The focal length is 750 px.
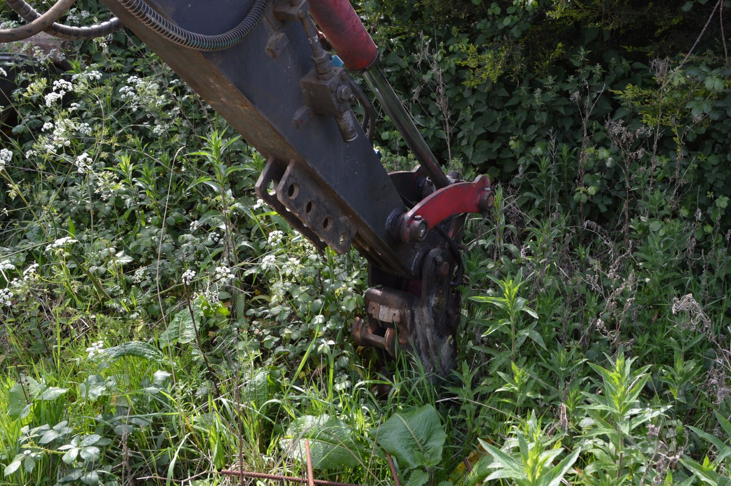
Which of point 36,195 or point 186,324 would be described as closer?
point 186,324

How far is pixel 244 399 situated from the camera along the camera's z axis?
2909 millimetres

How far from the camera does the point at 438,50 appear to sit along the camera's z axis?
4484 mm

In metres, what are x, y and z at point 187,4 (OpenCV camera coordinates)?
(-0.48, -0.64, 2.04)

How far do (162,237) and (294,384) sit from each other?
3.74 feet

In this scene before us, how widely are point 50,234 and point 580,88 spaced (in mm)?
3090

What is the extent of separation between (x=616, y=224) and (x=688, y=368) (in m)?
1.62

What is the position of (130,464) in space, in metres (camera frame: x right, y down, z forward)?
(-0.86, 0.81, 2.74)

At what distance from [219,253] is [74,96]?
6.25 ft

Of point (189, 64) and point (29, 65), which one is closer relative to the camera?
point (189, 64)

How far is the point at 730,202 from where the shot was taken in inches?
152

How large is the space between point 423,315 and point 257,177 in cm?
162

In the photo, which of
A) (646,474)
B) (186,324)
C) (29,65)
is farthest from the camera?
(29,65)

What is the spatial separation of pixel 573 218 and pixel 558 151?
1.36 feet

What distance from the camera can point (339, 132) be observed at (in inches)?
103

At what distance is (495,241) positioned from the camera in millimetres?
3520

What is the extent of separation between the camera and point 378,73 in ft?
9.23

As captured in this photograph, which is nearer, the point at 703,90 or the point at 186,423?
the point at 186,423

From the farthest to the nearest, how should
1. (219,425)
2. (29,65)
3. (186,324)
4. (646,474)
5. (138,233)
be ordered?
(29,65) → (138,233) → (186,324) → (219,425) → (646,474)

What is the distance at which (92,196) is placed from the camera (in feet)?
14.2

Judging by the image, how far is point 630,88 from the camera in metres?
3.86

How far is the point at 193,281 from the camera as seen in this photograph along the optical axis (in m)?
3.75

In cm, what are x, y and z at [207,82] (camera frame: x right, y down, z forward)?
(-46, -47, 222)
